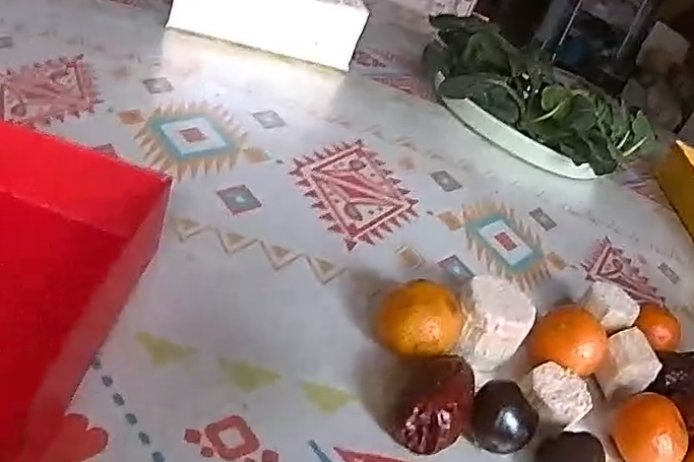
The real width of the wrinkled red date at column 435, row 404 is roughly 1.1 inches.
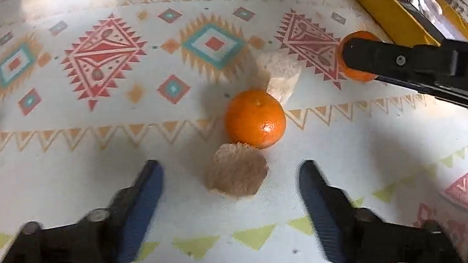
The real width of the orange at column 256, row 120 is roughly 1.3 inches.
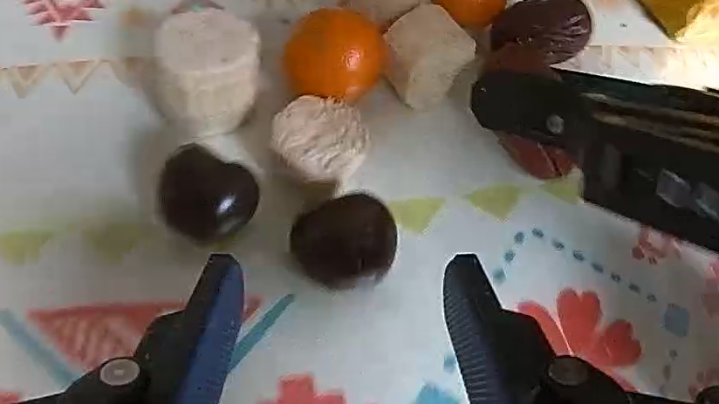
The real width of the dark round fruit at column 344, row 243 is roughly 1.1 inches.
